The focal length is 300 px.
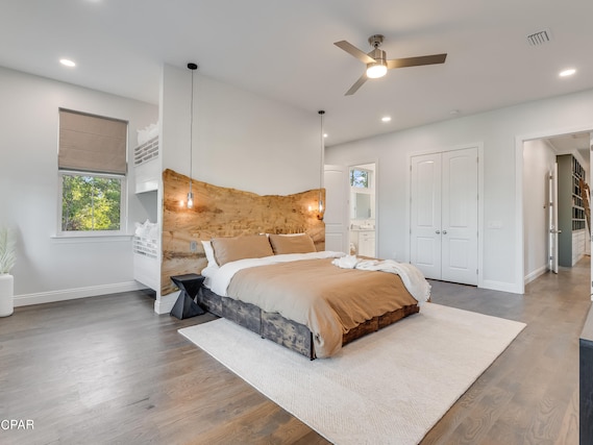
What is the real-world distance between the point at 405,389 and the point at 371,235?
6307 mm

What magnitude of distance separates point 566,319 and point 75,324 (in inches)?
217

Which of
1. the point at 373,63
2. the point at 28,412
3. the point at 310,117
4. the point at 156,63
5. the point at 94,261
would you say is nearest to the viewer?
the point at 28,412

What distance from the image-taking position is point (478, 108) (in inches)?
199

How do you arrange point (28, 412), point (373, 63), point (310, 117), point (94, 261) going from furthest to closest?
point (310, 117) > point (94, 261) > point (373, 63) > point (28, 412)

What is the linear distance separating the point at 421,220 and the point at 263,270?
3970 mm

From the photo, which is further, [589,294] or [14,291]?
[589,294]

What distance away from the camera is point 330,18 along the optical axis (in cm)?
283

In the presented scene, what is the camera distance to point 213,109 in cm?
415

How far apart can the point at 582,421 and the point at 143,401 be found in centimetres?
220

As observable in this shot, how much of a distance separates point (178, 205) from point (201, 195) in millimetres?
341

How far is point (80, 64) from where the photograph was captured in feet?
12.1

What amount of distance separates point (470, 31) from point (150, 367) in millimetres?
4203

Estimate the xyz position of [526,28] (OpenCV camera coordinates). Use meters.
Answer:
(2.22, -1.87, 2.95)

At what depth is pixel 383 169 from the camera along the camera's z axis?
6538 millimetres

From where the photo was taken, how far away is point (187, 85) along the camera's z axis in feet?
12.8

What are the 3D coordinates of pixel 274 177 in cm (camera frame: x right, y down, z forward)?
(-36, -73, 493)

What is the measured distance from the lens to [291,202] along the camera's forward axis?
513cm

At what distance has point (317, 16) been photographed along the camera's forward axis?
2.81 m

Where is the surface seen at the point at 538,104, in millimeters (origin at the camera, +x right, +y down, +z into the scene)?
(3674, -1791, 4664)

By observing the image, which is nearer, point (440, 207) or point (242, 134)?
point (242, 134)

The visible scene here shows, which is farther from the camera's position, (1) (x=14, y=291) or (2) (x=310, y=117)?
(2) (x=310, y=117)

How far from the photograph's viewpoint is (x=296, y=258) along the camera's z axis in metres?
4.00
